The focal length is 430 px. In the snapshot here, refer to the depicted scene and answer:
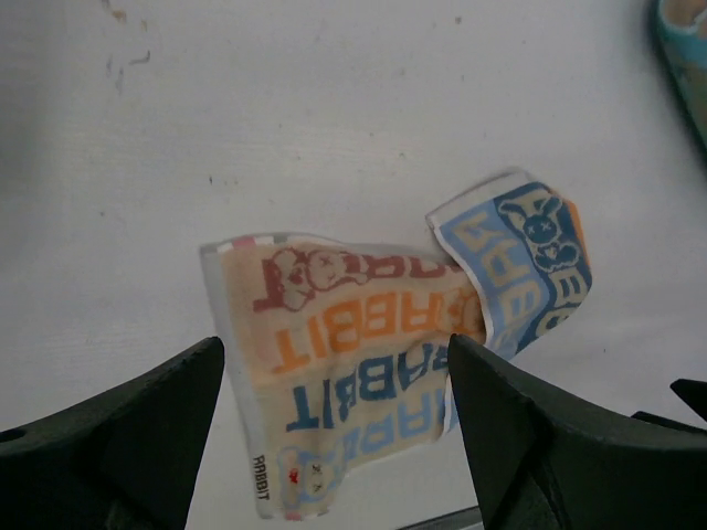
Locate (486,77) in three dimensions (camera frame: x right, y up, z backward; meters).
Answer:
(0.113, 0.172, -0.386)

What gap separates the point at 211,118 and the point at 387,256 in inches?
7.05

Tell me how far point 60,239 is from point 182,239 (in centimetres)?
7.9

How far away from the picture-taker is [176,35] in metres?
0.30

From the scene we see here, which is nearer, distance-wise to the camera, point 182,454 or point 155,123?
point 182,454

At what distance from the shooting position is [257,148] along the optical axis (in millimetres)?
329

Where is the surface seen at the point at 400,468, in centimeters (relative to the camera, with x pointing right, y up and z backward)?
(4.0, -20.1, -43.1)

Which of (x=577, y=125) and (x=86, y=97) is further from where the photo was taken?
(x=577, y=125)

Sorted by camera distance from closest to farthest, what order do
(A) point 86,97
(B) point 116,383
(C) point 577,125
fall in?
(A) point 86,97 → (B) point 116,383 → (C) point 577,125

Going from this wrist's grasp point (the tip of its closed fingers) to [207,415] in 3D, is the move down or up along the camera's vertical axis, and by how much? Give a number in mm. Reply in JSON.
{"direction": "down", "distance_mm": 20}

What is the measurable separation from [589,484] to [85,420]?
86 millimetres

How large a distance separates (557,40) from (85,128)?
40.9cm

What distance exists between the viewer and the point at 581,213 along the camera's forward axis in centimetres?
45.3

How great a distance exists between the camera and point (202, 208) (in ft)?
1.06

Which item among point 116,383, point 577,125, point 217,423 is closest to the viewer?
point 116,383

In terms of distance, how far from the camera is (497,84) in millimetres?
391

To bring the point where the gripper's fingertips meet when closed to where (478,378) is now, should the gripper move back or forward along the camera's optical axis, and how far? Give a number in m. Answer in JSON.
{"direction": "back", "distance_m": 0.034}

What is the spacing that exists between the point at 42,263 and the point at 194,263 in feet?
0.32

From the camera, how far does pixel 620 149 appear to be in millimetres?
456

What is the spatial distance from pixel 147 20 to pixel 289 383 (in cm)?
29.3

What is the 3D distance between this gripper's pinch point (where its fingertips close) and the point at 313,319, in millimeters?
222

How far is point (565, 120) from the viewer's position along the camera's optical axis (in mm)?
424

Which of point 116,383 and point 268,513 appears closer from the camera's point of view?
point 116,383

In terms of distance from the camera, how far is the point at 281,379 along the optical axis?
1.209 feet

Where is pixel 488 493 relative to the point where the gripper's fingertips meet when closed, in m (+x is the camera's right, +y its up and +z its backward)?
(0.040, -0.032, 0.042)

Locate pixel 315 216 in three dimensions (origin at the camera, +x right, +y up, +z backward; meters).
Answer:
(-0.037, 0.042, -0.354)

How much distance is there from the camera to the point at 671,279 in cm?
52.3
